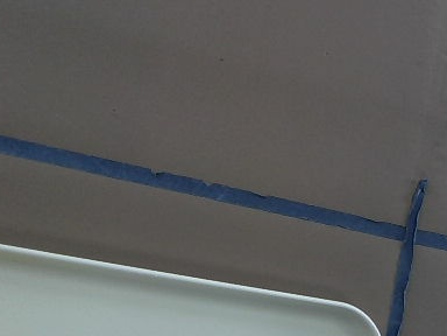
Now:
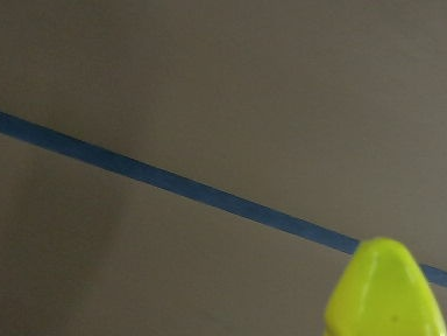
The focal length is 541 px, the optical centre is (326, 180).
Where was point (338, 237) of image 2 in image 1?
out of view
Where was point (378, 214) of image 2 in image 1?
out of view
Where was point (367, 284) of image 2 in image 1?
out of view
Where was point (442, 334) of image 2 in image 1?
out of view
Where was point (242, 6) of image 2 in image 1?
out of view
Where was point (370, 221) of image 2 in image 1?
out of view
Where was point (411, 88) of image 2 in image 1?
out of view
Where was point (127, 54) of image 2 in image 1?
out of view
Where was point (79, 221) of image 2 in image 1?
out of view
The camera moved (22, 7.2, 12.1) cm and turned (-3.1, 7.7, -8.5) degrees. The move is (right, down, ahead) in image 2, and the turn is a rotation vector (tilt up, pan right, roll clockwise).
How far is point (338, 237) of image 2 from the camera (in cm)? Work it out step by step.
In image 1: out of view, so can't triangulate
Estimated depth ≈ 33.4 cm
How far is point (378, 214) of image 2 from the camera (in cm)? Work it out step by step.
In image 1: out of view, so can't triangulate
Estimated depth ≈ 34.5 cm
